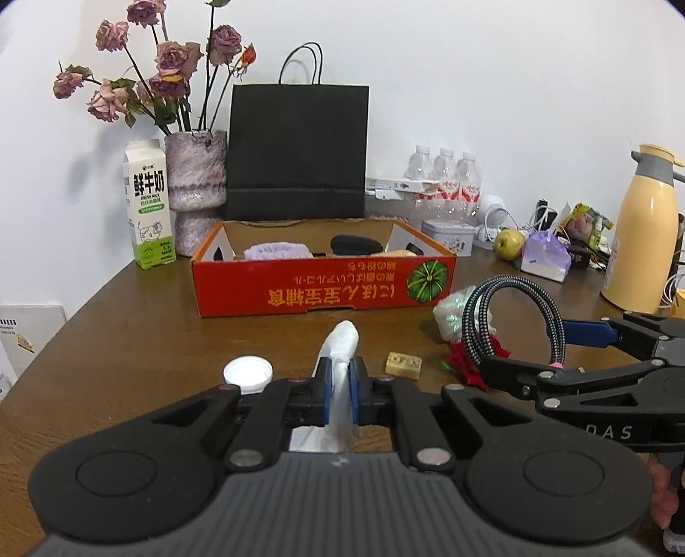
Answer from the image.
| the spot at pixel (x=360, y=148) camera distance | 54.3 cm. |
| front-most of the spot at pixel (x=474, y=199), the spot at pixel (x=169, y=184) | The spot at pixel (x=169, y=184). |
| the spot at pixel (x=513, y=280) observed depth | 20.2 cm. |
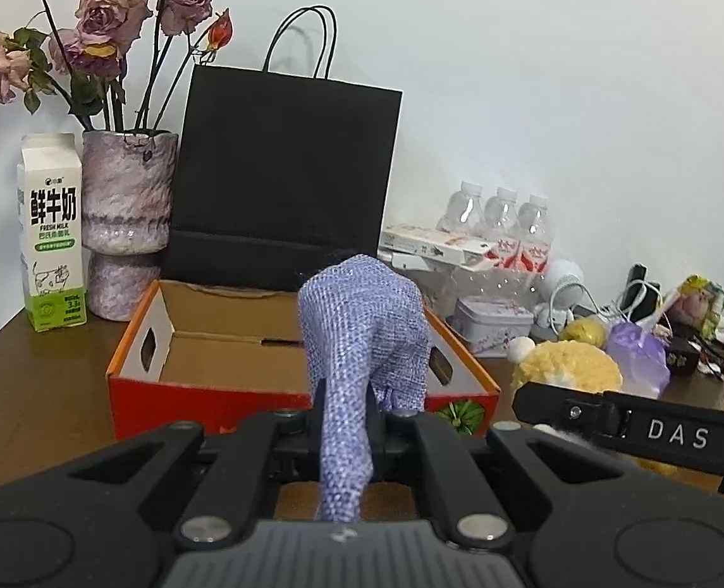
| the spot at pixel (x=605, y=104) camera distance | 69.7 cm. |
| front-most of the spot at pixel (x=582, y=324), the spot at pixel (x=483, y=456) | The spot at pixel (x=483, y=456). |
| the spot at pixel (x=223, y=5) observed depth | 54.2 cm. |
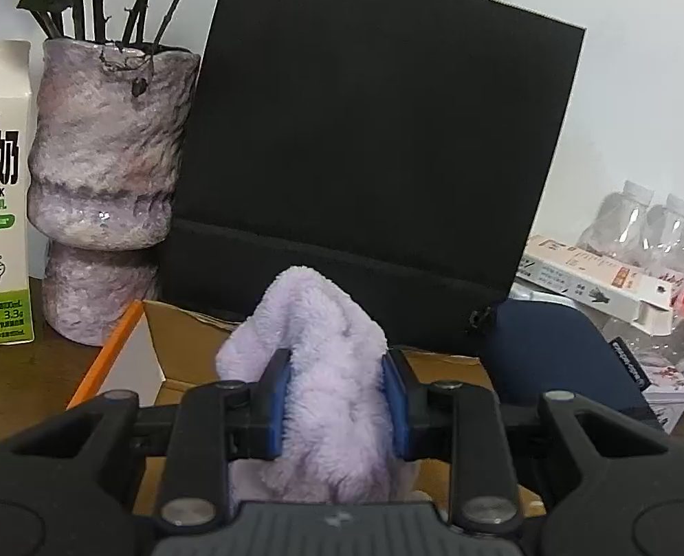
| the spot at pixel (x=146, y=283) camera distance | 39.1 cm. |
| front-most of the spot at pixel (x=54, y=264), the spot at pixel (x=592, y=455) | The spot at pixel (x=592, y=455). |
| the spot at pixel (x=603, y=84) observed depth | 42.6 cm. |
